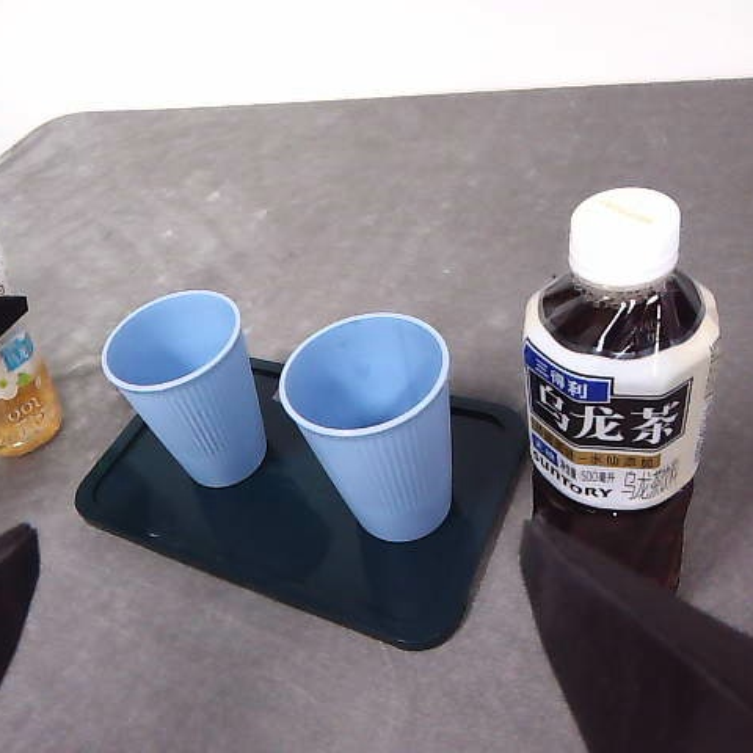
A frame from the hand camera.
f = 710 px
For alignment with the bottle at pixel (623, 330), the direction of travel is right.
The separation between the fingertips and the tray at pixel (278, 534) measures 287 mm.
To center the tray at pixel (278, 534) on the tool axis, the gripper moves 1 mm left and 159 mm down.
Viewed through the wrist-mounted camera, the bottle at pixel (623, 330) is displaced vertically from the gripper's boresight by 6 mm up.
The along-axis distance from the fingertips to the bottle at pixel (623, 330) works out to 104 mm.
